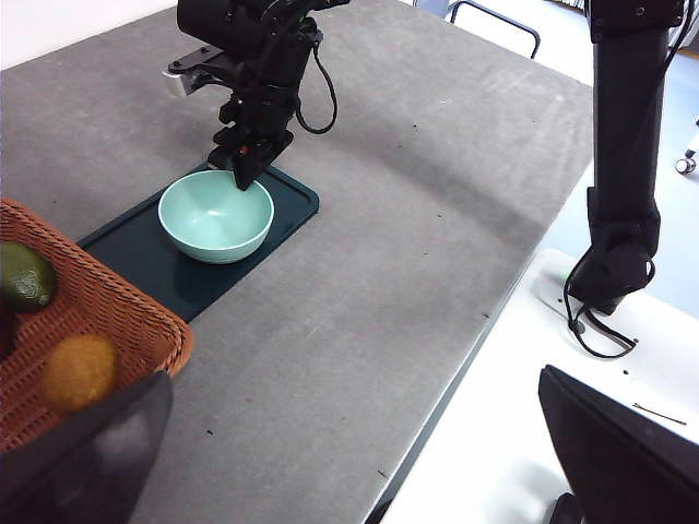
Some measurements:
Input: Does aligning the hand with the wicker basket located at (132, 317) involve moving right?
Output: no
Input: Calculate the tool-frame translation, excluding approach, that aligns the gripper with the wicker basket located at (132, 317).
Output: left by 21.0 centimeters and down by 13.8 centimeters
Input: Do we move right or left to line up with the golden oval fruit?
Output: left
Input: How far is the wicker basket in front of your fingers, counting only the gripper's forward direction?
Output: 31.0 centimeters
